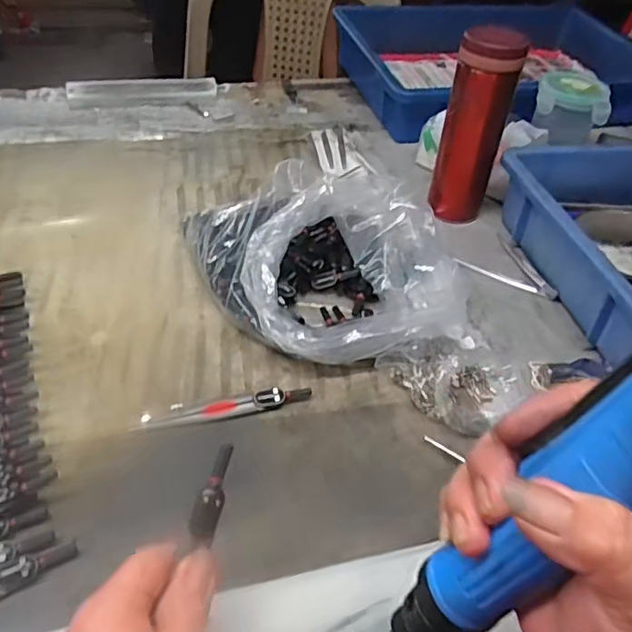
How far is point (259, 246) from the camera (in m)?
0.468
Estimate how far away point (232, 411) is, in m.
0.429
